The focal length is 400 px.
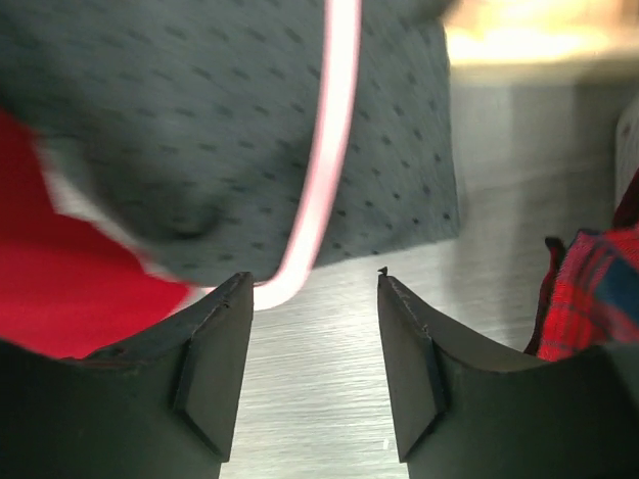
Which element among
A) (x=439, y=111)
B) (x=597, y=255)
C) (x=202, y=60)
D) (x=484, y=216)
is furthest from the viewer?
(x=484, y=216)

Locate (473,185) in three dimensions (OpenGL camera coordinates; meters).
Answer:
(0.108, 0.038, -0.279)

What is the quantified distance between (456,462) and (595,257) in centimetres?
13.4

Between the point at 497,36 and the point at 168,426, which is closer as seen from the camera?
the point at 168,426

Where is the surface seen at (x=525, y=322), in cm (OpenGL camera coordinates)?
(14.8, -5.9, -28.5)

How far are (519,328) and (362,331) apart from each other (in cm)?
11.3

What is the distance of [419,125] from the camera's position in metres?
0.258

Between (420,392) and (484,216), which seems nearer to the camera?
(420,392)

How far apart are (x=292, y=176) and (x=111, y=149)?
0.107 meters

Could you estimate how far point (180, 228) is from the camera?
23.7 centimetres

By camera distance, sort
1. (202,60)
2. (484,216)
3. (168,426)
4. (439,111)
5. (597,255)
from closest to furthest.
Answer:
(168,426) < (597,255) < (202,60) < (439,111) < (484,216)

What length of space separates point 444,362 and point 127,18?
0.789ft

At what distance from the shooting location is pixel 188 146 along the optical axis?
0.743 ft

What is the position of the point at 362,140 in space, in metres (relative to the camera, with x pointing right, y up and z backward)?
(0.029, 0.066, -0.268)

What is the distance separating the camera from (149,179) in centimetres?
23.1

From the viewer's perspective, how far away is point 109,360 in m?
0.070

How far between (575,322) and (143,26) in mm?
262

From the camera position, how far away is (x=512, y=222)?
0.278 meters

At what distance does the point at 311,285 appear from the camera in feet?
1.011

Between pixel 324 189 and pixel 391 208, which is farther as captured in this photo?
pixel 391 208

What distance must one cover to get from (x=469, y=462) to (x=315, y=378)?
0.867 ft

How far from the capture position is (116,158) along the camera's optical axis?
0.766ft

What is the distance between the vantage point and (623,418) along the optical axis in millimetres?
33
